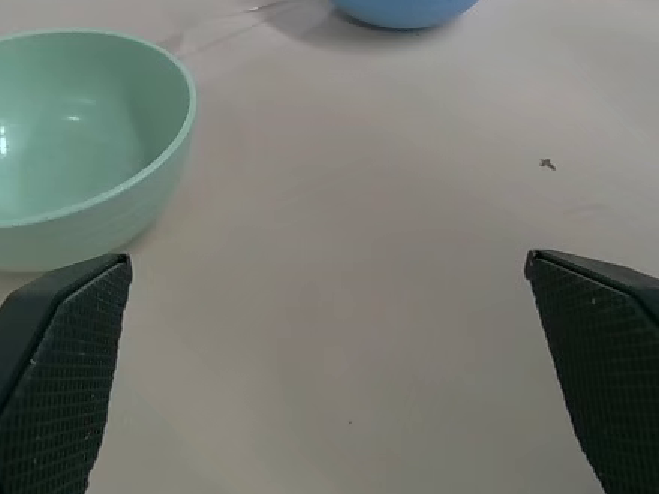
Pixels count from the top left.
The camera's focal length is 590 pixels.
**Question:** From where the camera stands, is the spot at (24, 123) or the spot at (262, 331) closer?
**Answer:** The spot at (262, 331)

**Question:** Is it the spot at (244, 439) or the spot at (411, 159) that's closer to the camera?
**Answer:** The spot at (244, 439)

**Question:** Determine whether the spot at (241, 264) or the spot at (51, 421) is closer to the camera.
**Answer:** The spot at (51, 421)

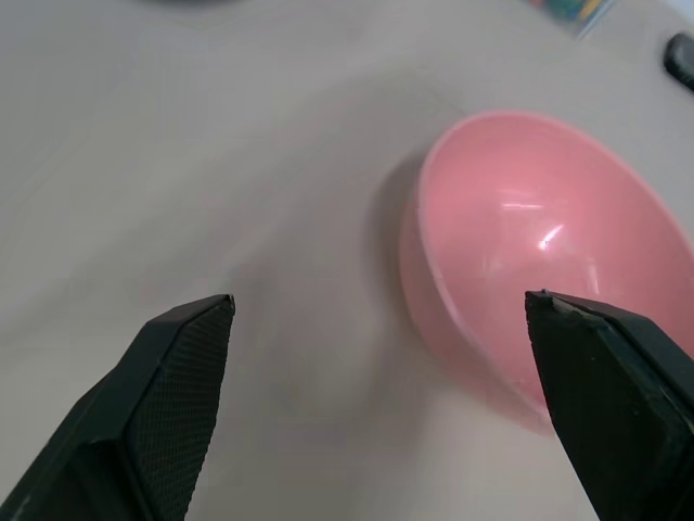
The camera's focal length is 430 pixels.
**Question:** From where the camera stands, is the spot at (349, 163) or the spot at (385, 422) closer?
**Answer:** The spot at (385, 422)

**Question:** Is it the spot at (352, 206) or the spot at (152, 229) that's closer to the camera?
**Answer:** The spot at (152, 229)

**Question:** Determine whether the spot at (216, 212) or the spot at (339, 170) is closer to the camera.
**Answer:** The spot at (216, 212)

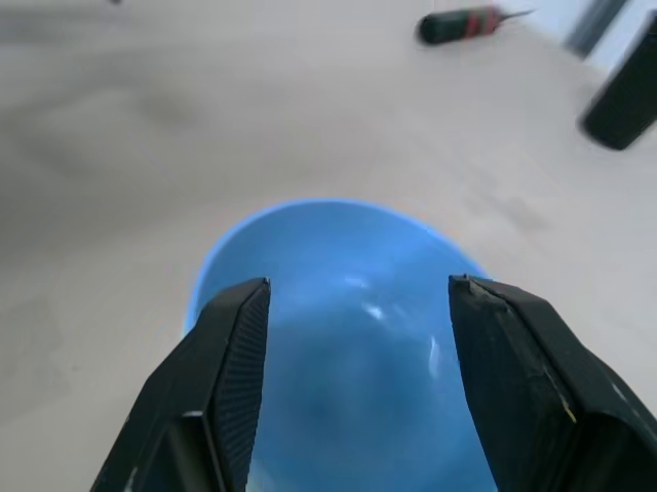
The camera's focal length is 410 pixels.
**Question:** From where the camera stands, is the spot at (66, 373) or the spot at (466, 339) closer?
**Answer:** The spot at (466, 339)

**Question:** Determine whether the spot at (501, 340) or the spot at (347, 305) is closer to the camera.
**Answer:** The spot at (501, 340)

